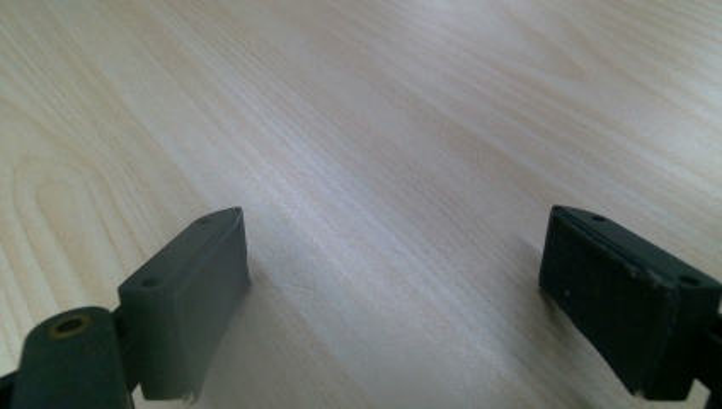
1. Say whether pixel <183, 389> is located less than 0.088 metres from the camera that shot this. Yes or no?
yes
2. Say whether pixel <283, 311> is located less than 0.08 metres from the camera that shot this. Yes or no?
no
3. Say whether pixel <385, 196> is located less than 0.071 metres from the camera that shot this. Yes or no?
no
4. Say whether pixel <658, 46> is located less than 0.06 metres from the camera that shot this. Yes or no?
no
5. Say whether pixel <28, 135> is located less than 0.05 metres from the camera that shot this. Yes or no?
no
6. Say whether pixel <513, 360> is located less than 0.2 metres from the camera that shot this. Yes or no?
yes
